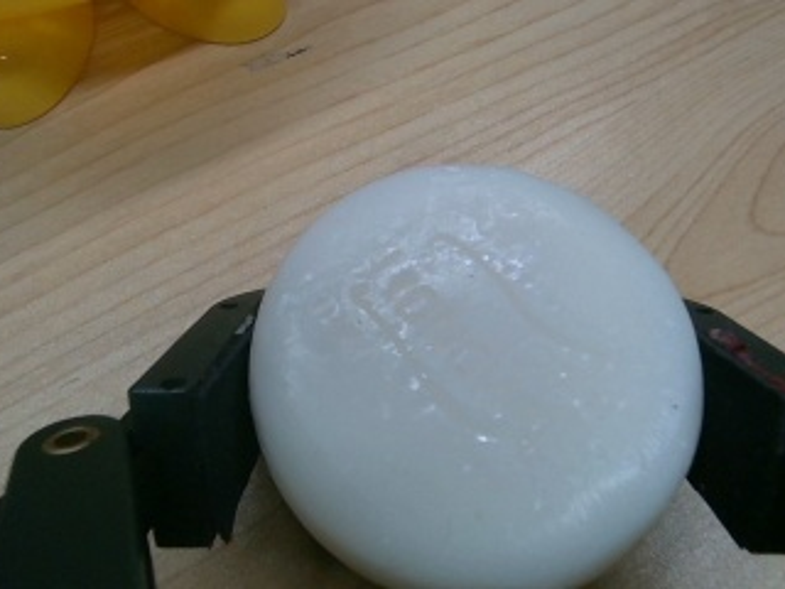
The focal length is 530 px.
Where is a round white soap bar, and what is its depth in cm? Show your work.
Location: (474, 371)
Opposite edges: (251, 377), (700, 377)
Size in pixels = 700 - 251 = 449 px
Physical size ≈ 6.1 cm
Depth = focal length * physical size / size in pixels = 530 * 6.1 / 449 = 7.2 cm
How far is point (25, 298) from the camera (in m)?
0.11
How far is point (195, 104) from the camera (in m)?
0.14
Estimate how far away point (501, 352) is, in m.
0.07
